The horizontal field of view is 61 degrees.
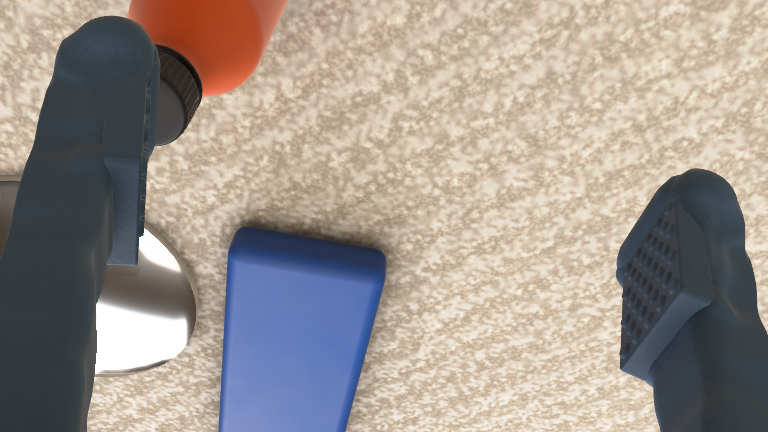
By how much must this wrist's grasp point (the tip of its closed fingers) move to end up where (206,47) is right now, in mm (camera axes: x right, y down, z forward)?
(-58, -37, 56)

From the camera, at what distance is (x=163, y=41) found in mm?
185

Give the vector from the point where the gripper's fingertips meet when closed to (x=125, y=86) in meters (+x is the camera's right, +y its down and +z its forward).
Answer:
(-0.048, -0.008, -0.028)

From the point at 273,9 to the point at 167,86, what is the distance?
73 millimetres

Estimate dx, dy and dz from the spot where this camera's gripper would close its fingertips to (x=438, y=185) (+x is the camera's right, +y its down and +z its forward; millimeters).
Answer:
(24, -4, 218)

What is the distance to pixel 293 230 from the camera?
0.38m

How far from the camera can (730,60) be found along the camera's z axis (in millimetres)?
301

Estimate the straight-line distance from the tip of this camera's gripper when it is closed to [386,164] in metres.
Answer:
0.21

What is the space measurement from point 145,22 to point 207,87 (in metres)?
0.03

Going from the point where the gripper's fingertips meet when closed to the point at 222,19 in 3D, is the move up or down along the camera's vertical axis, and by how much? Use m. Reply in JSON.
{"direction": "up", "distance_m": 0.047}

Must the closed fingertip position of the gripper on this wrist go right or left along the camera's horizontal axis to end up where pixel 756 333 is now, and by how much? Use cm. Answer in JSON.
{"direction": "right", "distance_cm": 5.3}

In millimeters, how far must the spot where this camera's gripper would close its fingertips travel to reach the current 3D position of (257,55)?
100

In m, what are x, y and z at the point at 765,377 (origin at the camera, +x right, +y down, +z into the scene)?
(0.056, 0.024, 0.095)

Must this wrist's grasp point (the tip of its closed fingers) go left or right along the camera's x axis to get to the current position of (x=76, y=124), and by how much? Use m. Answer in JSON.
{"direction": "left", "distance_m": 0.052}

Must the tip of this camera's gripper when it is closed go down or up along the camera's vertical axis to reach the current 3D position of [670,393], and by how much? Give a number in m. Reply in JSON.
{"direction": "down", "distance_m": 0.041}

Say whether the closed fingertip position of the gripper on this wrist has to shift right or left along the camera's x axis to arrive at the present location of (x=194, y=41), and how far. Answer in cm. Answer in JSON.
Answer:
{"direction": "left", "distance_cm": 6.0}

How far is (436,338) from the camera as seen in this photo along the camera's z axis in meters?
0.43

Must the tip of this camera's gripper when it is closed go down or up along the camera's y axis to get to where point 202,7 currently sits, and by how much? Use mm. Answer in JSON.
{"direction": "up", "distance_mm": 49}

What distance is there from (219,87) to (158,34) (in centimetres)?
2.6

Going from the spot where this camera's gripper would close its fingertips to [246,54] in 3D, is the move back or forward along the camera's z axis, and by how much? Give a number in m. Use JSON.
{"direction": "forward", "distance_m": 0.072}
